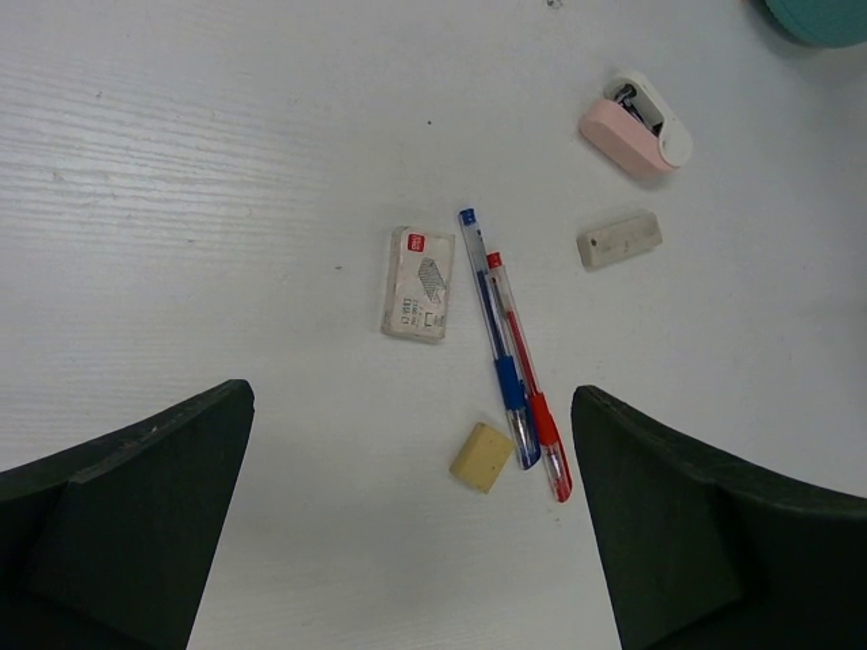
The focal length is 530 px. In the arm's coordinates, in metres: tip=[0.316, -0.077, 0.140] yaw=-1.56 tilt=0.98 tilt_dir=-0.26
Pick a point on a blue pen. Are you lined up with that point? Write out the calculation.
Blue pen: pixel (501, 344)
Spot straight below the gripper: (324, 377)
Offset right in the image ≈ 0.097 m
Offset up in the image ≈ 0.017 m
Image right, in the arm's axes = (cos(yaw), sin(yaw)) = (cos(-1.56), sin(-1.56)) = (0.011, -1.000)
Image up, in the arm's axes = (-sin(yaw), cos(yaw)) = (1.000, 0.011)
Move = offset right × image right + offset up × image up = 0.097 × (0.011, -1.000) + 0.017 × (1.000, 0.011) = (0.018, -0.097) m
New position = tip + move = (0.316, -0.077) + (0.018, -0.097) = (0.334, -0.174) m
Distance to move = √(0.018² + (-0.097)²) = 0.099 m
Lined up (within 0.02 m)? 0.099 ≥ 0.02, so no
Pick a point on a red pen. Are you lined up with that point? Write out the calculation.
Red pen: pixel (546, 427)
Spot straight below the gripper: (324, 377)
Offset right in the image ≈ 0.125 m
Offset up in the image ≈ -0.029 m
Image right, in the arm's axes = (cos(yaw), sin(yaw)) = (cos(-1.56), sin(-1.56)) = (0.011, -1.000)
Image up, in the arm's axes = (-sin(yaw), cos(yaw)) = (1.000, 0.011)
Move = offset right × image right + offset up × image up = 0.125 × (0.011, -1.000) + (-0.029) × (1.000, 0.011) = (-0.028, -0.125) m
New position = tip + move = (0.316, -0.077) + (-0.028, -0.125) = (0.288, -0.202) m
Distance to move = √((-0.028)² + (-0.125)²) = 0.128 m
Lined up (within 0.02 m)? 0.128 ≥ 0.02, so no
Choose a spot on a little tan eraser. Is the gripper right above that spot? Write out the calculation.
Little tan eraser: pixel (482, 457)
Spot straight below the gripper: (324, 377)
Offset right in the image ≈ 0.084 m
Offset up in the image ≈ -0.043 m
Image right, in the arm's axes = (cos(yaw), sin(yaw)) = (cos(-1.56), sin(-1.56)) = (0.011, -1.000)
Image up, in the arm's axes = (-sin(yaw), cos(yaw)) = (1.000, 0.011)
Move = offset right × image right + offset up × image up = 0.084 × (0.011, -1.000) + (-0.043) × (1.000, 0.011) = (-0.042, -0.084) m
New position = tip + move = (0.316, -0.077) + (-0.042, -0.084) = (0.274, -0.161) m
Distance to move = √((-0.042)² + (-0.084)²) = 0.094 m
Lined up (within 0.02 m)? 0.094 ≥ 0.02, so no
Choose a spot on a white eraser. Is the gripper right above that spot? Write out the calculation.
White eraser: pixel (420, 271)
Spot straight below the gripper: (324, 377)
Offset right in the image ≈ 0.045 m
Offset up in the image ≈ 0.054 m
Image right, in the arm's axes = (cos(yaw), sin(yaw)) = (cos(-1.56), sin(-1.56)) = (0.011, -1.000)
Image up, in the arm's axes = (-sin(yaw), cos(yaw)) = (1.000, 0.011)
Move = offset right × image right + offset up × image up = 0.045 × (0.011, -1.000) + 0.054 × (1.000, 0.011) = (0.054, -0.044) m
New position = tip + move = (0.316, -0.077) + (0.054, -0.044) = (0.370, -0.121) m
Distance to move = √(0.054² + (-0.044)²) = 0.070 m
Lined up (within 0.02 m)? 0.070 ≥ 0.02, so no
